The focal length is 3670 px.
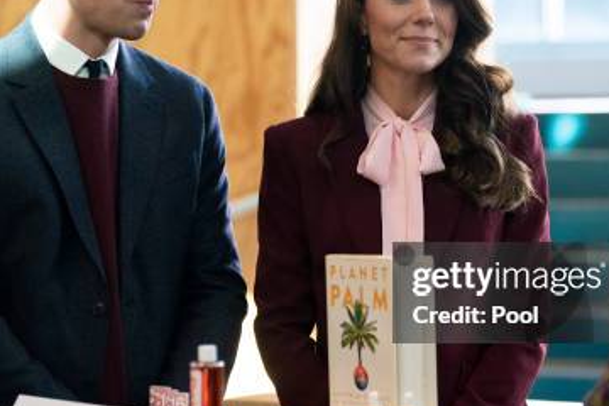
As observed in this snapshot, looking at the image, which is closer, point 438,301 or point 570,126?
point 438,301

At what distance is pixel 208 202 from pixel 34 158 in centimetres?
51

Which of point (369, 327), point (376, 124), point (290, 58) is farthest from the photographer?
point (290, 58)

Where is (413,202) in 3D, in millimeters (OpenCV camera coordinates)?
(196, -2, 6586)

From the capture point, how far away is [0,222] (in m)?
6.28

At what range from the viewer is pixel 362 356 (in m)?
5.79

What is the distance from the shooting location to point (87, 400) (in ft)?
20.7

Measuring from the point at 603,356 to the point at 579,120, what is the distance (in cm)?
181

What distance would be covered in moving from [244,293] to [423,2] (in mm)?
634

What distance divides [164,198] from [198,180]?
191mm

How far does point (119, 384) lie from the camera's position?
6365mm

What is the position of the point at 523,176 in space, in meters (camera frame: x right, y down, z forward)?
(0.40, -0.05, 6.65)

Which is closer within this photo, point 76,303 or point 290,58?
point 76,303

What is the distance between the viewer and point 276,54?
12.5 meters

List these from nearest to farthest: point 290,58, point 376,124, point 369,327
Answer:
point 369,327
point 376,124
point 290,58

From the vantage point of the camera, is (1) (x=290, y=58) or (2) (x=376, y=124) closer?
(2) (x=376, y=124)

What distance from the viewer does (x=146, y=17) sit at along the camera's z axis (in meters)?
6.42

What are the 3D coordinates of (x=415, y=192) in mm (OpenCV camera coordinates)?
(199, -20, 6594)

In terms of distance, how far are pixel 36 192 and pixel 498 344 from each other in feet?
2.89

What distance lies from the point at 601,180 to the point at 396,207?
6.44 meters

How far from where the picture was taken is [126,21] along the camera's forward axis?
6380 mm

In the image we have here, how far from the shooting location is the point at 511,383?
6.41 meters

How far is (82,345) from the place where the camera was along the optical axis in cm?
629
